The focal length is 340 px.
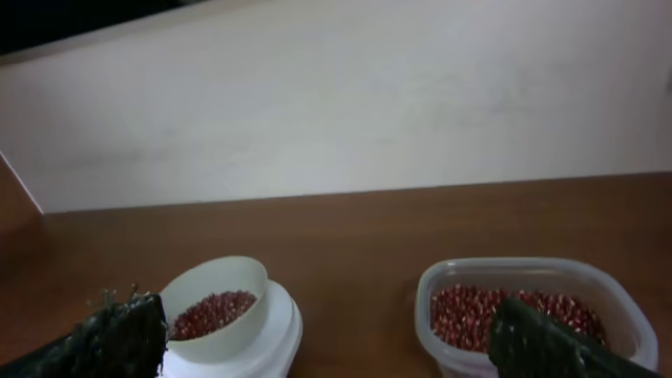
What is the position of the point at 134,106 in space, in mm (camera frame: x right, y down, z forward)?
(-420, -173, 717)

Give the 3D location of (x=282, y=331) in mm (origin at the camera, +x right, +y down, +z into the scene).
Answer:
(-51, 145, 345)

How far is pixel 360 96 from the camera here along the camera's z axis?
59.9cm

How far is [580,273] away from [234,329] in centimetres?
30.8

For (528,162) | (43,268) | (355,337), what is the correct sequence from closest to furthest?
(355,337), (528,162), (43,268)

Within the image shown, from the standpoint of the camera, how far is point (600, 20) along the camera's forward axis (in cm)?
47.5

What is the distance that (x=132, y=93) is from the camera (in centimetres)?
70.4

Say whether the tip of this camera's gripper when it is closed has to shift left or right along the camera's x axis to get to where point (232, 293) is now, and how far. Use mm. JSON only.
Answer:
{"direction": "left", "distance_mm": 116}

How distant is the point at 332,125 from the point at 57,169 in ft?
2.400

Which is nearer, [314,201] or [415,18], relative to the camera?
[415,18]

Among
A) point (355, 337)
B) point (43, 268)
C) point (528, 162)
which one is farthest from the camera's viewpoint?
point (43, 268)

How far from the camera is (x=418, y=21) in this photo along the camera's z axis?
1.731 feet

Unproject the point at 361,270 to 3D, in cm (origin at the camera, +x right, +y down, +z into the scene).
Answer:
(3.9, 11.2, 46.5)

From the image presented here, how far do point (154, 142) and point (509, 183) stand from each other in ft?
2.376

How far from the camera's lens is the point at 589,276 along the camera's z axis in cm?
29.0

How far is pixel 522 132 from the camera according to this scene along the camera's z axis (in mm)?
564

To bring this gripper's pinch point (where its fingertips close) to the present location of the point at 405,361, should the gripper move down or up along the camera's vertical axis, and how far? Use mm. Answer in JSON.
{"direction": "down", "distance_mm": 134}

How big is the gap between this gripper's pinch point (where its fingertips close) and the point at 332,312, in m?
0.332

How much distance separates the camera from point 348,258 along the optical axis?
0.495 m

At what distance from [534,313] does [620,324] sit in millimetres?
259

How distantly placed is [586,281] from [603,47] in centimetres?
38.5

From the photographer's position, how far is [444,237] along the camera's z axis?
0.496 meters

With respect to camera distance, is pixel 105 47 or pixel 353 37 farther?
pixel 105 47

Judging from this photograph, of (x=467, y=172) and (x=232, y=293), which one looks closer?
(x=232, y=293)

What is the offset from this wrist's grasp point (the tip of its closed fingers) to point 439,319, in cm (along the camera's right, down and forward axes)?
(9.3, 8.0, 20.3)

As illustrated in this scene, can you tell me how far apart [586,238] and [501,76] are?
269 mm

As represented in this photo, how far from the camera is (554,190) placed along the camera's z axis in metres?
0.553
